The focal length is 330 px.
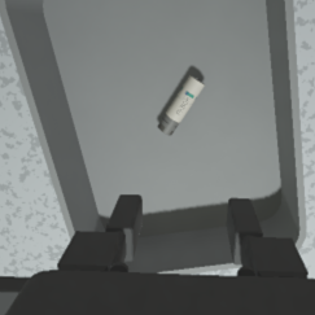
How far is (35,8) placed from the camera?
0.318m

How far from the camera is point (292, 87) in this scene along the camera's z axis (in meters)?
0.265

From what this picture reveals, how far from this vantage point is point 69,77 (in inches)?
13.94

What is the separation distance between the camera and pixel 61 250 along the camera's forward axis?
436 millimetres

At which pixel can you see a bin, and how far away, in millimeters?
[134,59], 340 millimeters

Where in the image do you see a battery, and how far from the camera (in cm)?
[180, 105], 33.2 cm

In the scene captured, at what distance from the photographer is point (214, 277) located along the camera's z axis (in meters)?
0.081

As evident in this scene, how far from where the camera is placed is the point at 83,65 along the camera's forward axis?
348 millimetres

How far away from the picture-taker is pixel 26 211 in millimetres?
421
